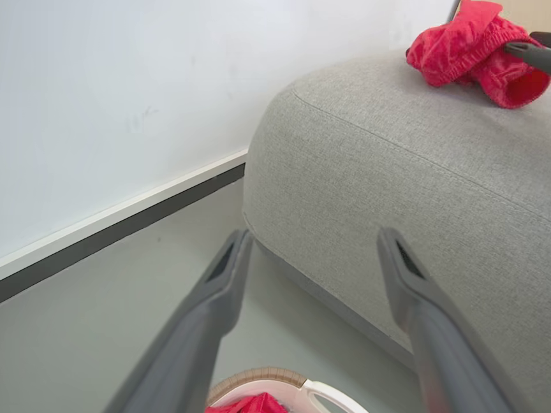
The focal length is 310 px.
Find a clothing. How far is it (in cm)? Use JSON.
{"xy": [456, 53], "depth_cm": 33.4}
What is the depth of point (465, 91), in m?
0.377
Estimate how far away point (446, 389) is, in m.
0.062
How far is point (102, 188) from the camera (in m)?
0.496
